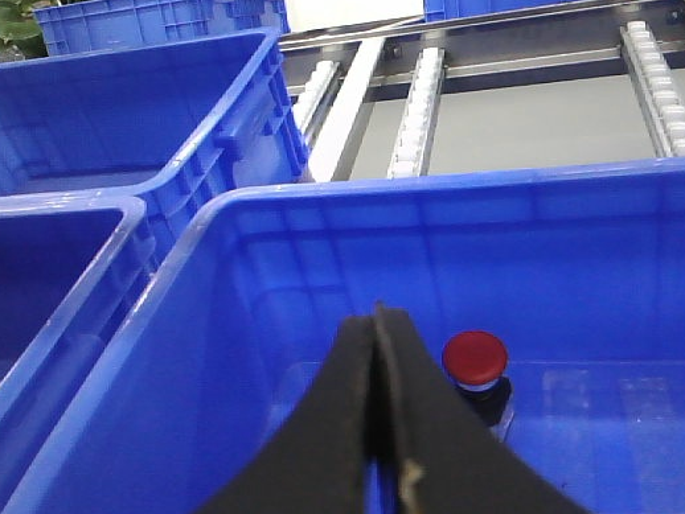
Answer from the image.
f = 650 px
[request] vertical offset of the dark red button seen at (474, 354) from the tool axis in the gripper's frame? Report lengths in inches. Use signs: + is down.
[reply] 6.5
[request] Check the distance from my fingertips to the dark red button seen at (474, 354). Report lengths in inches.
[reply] 11.7
